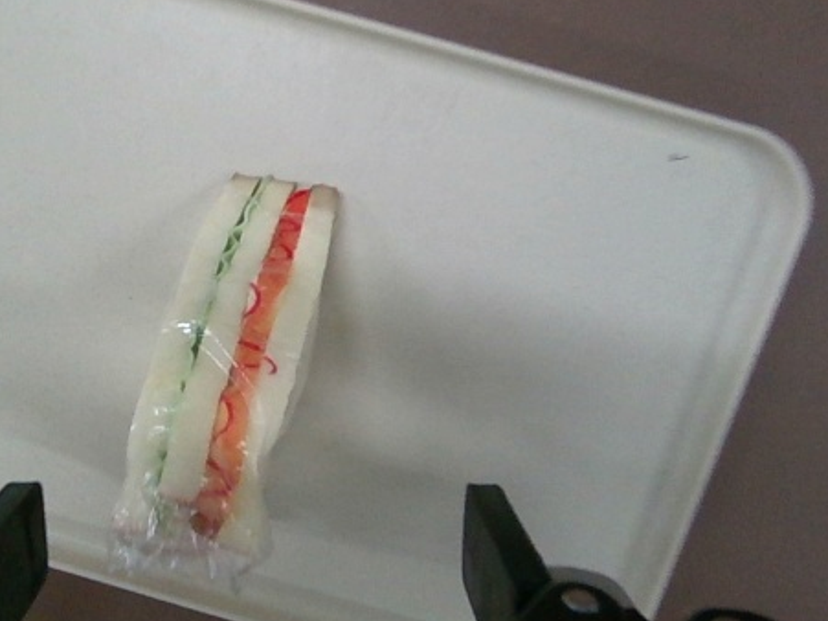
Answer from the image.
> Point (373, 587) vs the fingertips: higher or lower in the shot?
lower
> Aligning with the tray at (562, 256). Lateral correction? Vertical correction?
4.5 in right, 1.4 in up
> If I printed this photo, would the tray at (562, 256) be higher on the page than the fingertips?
yes
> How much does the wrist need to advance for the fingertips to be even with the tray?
5.2 in
